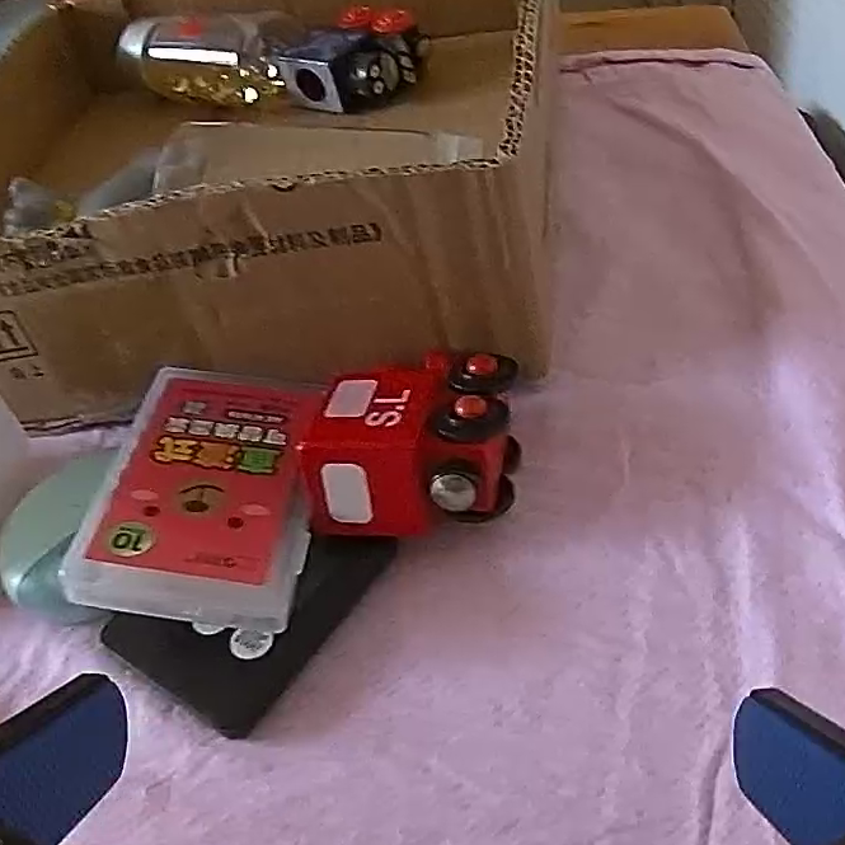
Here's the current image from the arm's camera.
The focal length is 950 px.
**Question:** What would you say the width of the red toy is (cm)? No need to be exact.
**Answer:** 5 cm.

**Question:** How far away does the cardboard box sit from the point where this was shot (cm)? No need to be exact.
**Answer:** 24 cm.

**Question:** how far away is the cardboard box near (320, 272) from the red toy near (404, 450)
In cm, please. No need to be exact.
**Answer:** 6 cm.

